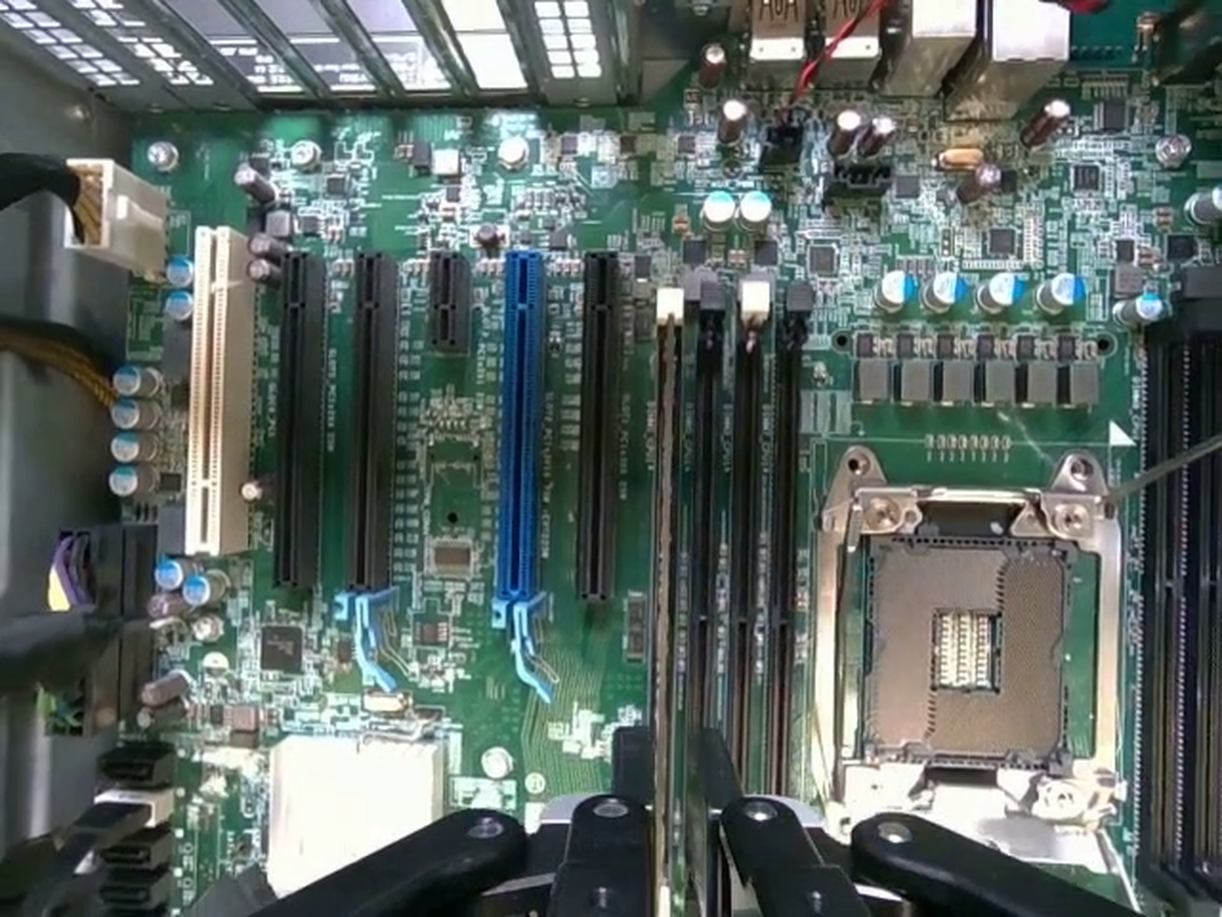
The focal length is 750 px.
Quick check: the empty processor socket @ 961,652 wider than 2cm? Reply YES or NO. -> YES
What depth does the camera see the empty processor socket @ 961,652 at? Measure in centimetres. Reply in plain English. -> From where the picture was taken, the empty processor socket @ 961,652 is about 19.4cm away.
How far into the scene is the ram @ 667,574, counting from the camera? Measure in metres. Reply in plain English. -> In this image, the depth of the ram @ 667,574 is roughly 0.197m.
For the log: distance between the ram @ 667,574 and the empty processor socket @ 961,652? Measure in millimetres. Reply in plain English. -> The distance of the ram @ 667,574 from the empty processor socket @ 961,652 is about 79mm.
